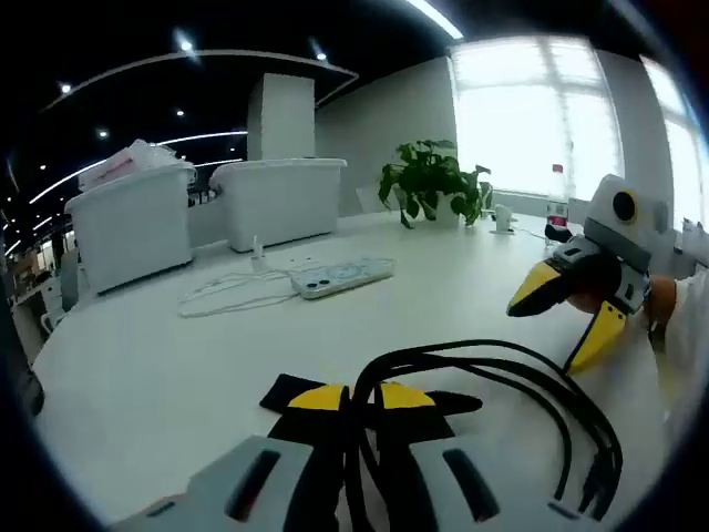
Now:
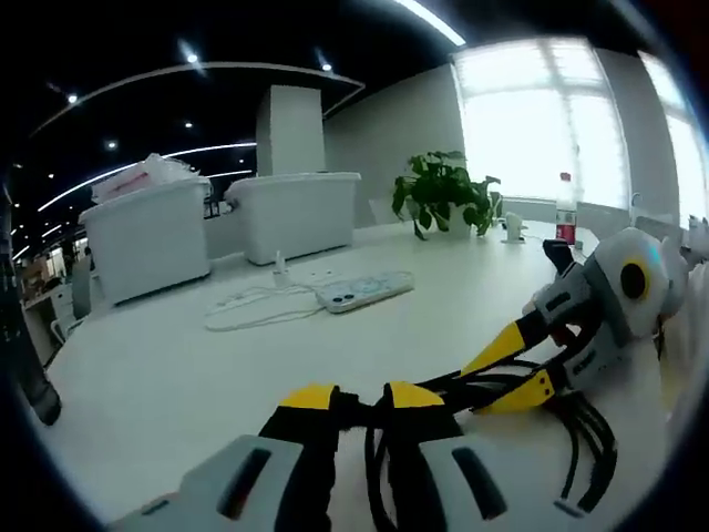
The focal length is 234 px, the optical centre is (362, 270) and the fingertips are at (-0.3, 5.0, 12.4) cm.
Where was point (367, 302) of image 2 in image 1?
[343, 288]
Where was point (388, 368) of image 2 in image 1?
[360, 356]
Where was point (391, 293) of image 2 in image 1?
[369, 279]
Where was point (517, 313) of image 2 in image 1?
[505, 303]
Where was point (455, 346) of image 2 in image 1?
[436, 335]
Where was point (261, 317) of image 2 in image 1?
[235, 303]
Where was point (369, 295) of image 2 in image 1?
[346, 281]
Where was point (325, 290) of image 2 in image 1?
[300, 276]
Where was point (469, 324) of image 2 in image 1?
[455, 312]
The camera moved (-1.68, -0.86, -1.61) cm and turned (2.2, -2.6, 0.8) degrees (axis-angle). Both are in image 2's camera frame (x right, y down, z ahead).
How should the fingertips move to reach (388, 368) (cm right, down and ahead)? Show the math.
Same point in image 1: (360, 356)
Lens distortion: too large to triangulate
Depth ≈ 20.1 cm
Right of the camera ≈ 2.3 cm
Down from the camera ≈ 9.0 cm
From the fingertips = (right, down, depth) − fingertips = (2.3, 9.0, 20.1) − (-0.3, 5.0, 12.4) = (2.6, 4.0, 7.7) cm
Between the fingers? no
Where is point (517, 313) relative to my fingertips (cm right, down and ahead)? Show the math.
Same point in image 1: (505, 303)
Lens distortion: too large to triangulate
Depth ≈ 26.0 cm
Right of the camera ≈ 20.7 cm
Down from the camera ≈ 5.7 cm
From the fingertips = (right, down, depth) − fingertips = (20.7, 5.7, 26.0) − (-0.3, 5.0, 12.4) = (21.0, 0.7, 13.6) cm
Between the fingers? no
